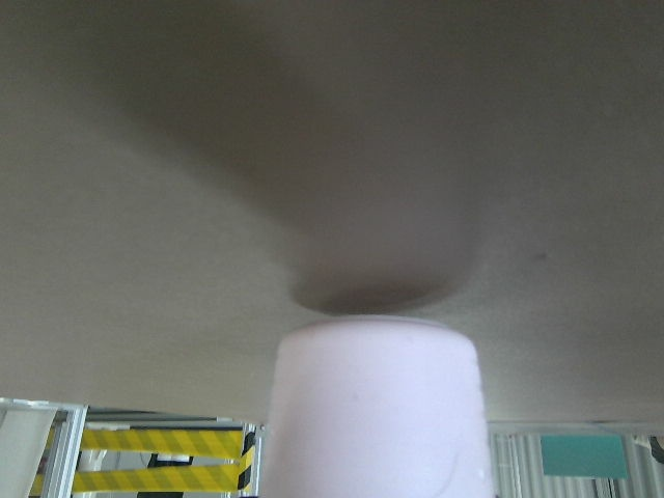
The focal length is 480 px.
Looking at this photo, is the spot at pixel 475,239 or the spot at pixel 188,322 farther from where the picture was taken?
the spot at pixel 188,322

Looking at this photo, is the spot at pixel 633,222 or the spot at pixel 607,137 farther from where the picture was taken?
the spot at pixel 633,222

Looking at this photo, is the spot at pixel 287,439 or the spot at pixel 646,351 farther from where the picture was taken?
the spot at pixel 646,351

Work out how far the spot at pixel 629,155 is from the camera's viewpoint.
6.8cm

Distance, the spot at pixel 188,322 to the spot at pixel 287,439?
7.8cm

How far off is the spot at pixel 633,222 from the spot at pixel 607,137?
3.2cm

